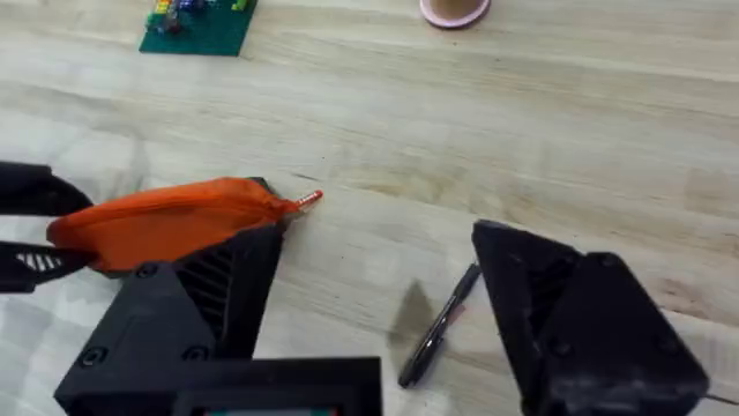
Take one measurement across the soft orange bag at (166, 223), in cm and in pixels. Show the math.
True span ≈ 23.1 cm
Opposite edges: (60, 247), (282, 199)
Apparent span = √((282 − 60)² + (247 − 199)²) = 227 px
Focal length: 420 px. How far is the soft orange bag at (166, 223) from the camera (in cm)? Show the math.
Depth = focal length × true span ÷ apparent span = 420 × 23.1 ÷ 227 = 42.7 cm
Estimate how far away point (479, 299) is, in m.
0.39
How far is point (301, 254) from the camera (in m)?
0.44
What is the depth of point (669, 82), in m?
0.41
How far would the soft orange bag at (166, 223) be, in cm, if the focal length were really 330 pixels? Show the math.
Depth = focal length × true span ÷ apparent span = 330 × 23.1 ÷ 227 = 33.6 cm
